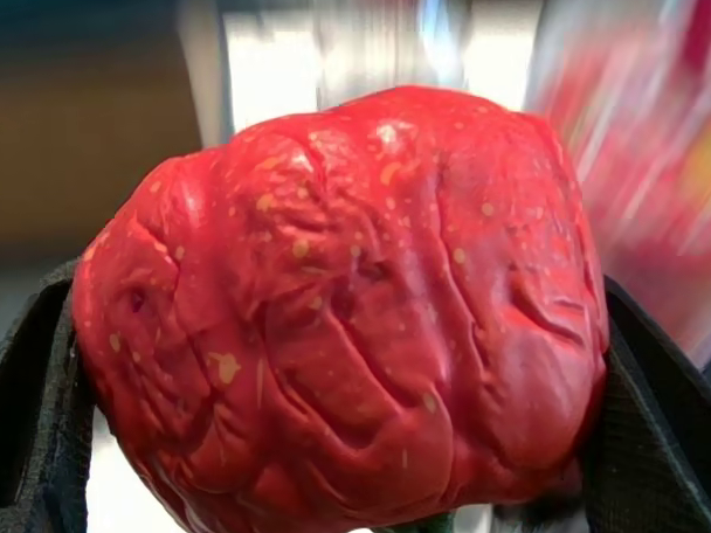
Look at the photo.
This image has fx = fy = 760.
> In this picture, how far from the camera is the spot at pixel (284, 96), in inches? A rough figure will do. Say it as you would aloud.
Twenty-two inches.
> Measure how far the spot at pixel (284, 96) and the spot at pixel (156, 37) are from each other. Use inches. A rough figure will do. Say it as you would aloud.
Seven inches.
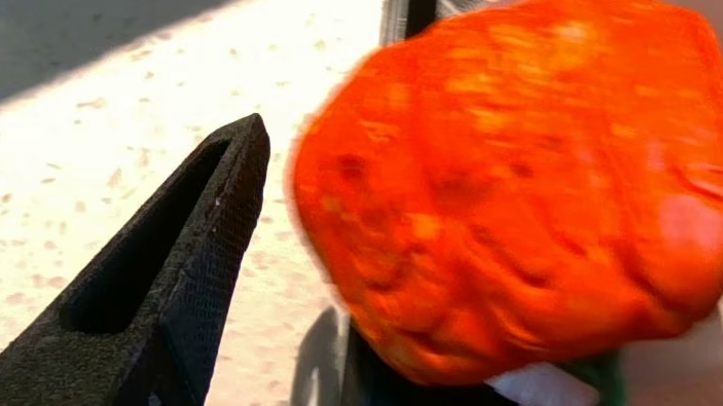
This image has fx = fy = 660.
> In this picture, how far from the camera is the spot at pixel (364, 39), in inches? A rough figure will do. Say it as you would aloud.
Eight inches.
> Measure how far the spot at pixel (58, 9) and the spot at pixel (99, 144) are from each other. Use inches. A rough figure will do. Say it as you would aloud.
Two inches.
